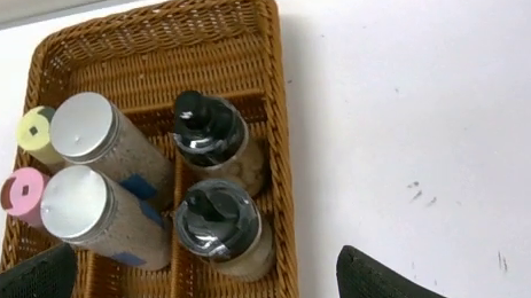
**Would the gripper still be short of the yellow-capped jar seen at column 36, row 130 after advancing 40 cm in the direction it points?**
No

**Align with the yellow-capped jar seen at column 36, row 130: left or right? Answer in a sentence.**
The side of the gripper that the yellow-capped jar seen at column 36, row 130 is on is the left.

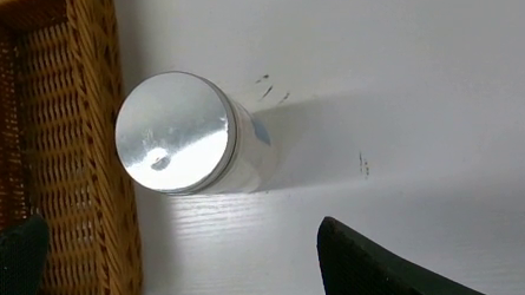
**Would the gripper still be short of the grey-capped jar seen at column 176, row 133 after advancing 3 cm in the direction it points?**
Yes

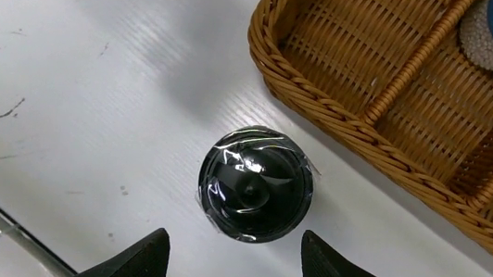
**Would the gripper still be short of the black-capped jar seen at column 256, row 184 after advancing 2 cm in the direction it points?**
Yes

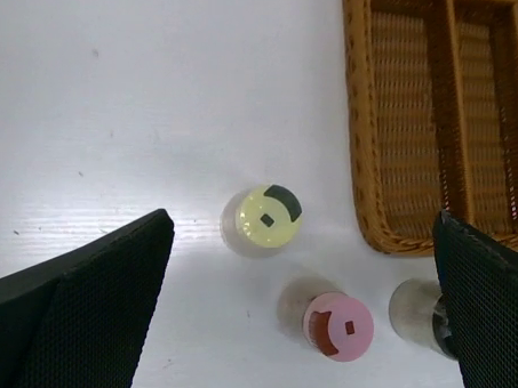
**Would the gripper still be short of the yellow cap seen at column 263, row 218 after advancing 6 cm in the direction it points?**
Yes

